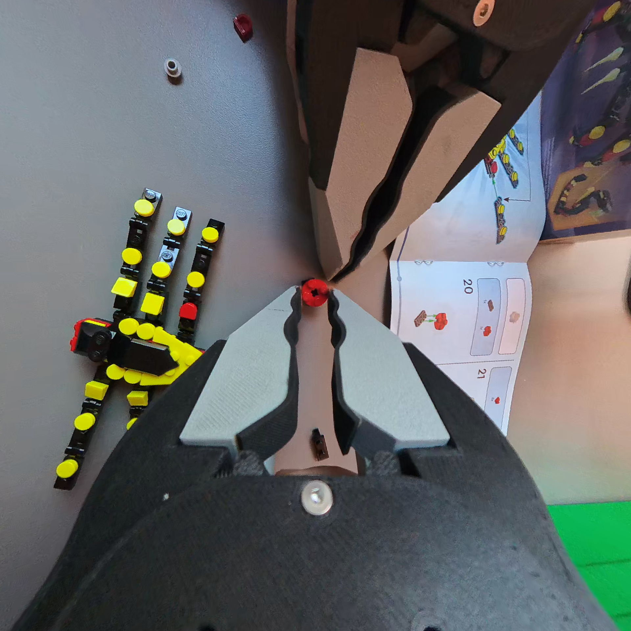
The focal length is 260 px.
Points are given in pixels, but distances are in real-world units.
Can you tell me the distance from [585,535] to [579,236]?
8.45 inches

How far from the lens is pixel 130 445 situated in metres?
0.062

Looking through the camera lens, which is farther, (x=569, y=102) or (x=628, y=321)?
(x=628, y=321)

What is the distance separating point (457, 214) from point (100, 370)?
21.8 centimetres

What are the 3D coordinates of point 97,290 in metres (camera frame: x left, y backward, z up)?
(0.116, -0.141, 0.014)

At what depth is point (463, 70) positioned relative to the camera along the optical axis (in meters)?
0.092

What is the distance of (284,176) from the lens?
0.495 feet

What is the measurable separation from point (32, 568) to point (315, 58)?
0.937 feet

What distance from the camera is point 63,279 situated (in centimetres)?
13.8

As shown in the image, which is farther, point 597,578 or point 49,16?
point 597,578

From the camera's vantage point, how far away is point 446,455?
6.1cm

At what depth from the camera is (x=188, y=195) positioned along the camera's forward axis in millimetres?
143

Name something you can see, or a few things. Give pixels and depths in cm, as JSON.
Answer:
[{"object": "grey table", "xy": [85, 119], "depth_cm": 13.0}, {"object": "green box", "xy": [594, 546], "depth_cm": 18.5}]

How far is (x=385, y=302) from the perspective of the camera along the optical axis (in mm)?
173

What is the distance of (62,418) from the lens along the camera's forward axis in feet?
0.481

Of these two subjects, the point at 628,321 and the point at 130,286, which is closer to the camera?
the point at 130,286

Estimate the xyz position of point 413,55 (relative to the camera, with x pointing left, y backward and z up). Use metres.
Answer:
(-0.035, -0.095, 0.094)

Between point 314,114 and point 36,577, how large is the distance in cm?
28.1
